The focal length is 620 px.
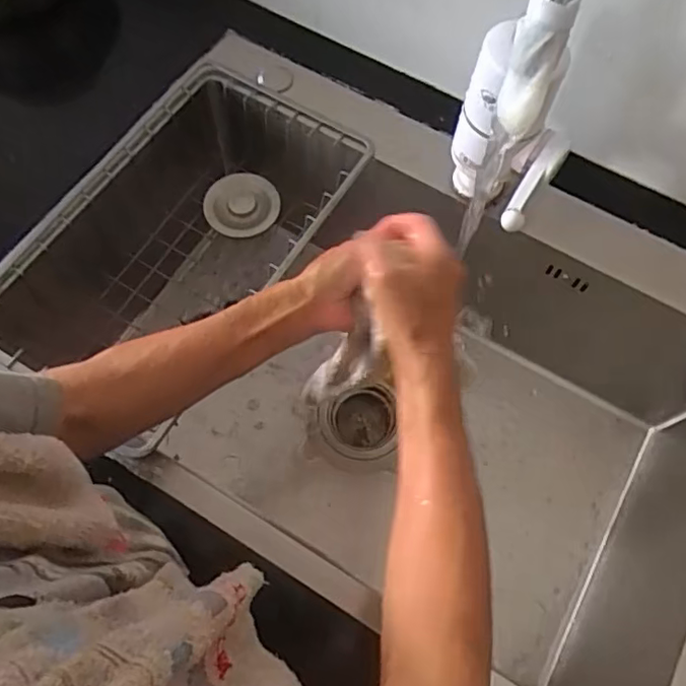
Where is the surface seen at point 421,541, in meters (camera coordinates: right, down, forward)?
(0.044, 0.110, 0.343)

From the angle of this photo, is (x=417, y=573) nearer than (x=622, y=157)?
Yes

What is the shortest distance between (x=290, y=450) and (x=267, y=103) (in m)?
0.394

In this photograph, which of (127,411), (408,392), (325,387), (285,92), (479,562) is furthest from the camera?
(285,92)

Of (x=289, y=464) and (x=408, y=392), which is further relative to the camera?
(x=289, y=464)

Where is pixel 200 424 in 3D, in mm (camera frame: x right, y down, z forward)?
(-170, 97, 734)

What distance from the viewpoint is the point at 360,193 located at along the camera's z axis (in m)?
0.737

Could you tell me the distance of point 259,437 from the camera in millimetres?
733

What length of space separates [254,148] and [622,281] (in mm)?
426

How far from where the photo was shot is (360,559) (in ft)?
2.204

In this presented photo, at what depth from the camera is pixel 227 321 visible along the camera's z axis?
1.559 ft

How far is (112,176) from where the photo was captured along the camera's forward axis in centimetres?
63.0

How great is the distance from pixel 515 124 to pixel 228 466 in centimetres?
50.8

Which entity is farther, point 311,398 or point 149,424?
point 311,398

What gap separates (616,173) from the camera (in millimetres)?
634

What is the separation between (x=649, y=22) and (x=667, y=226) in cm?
19.2

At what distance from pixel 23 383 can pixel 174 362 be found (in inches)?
4.36

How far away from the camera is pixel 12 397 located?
36.0cm

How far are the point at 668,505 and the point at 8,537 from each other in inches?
24.78

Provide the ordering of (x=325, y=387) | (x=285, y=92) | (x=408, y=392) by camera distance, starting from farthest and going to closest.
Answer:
(x=285, y=92) → (x=325, y=387) → (x=408, y=392)

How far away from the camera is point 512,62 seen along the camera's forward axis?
336 millimetres

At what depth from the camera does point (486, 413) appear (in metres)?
0.740

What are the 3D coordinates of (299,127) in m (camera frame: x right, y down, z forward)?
(-0.047, -0.235, 0.673)
